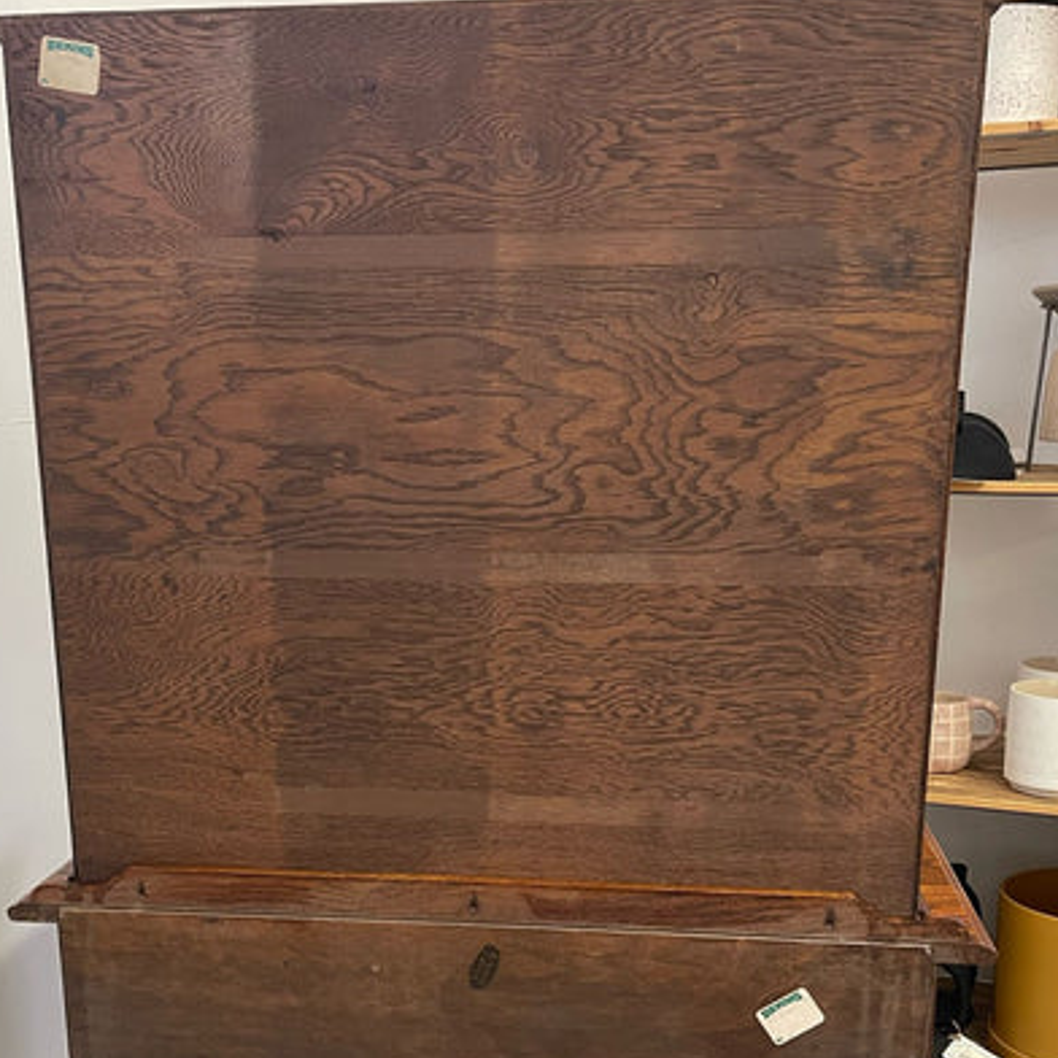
Measured in 3D, the distance from pixel x=708, y=1048 to the white textured vase near x=1026, y=63 is 1.3 meters.
The distance between the lens and the white textured vase near x=1026, y=63 is 2.3 meters.
Pixel x=708, y=1048 appears at a camera distance of 1.6 meters.
The actual distance between pixel x=419, y=322 and pixel x=854, y=848 is close to 0.5 meters.
In this image, the depth of pixel x=419, y=322 is roughly 1.6 meters.
Relative to the camera, pixel x=700, y=651 sits at a depth of 1.6 meters.
